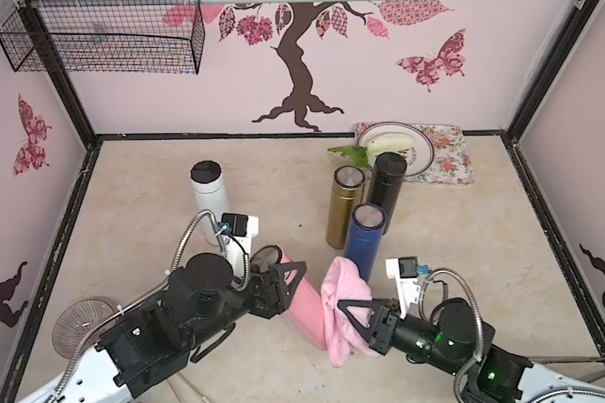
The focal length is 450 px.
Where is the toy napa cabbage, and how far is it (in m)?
(378, 143), 1.155 m
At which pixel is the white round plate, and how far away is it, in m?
(401, 138), 1.168 m
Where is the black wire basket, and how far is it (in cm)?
(37, 35), 98.0 cm
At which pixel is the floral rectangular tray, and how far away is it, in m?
(452, 164), 1.175 m
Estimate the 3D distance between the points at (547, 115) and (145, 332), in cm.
111.2
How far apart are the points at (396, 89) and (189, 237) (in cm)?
83.3
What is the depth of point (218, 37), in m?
1.054
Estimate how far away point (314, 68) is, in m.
1.129
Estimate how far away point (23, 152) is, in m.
0.967
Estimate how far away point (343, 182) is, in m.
0.854
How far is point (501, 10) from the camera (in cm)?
102.9
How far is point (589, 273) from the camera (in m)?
1.001
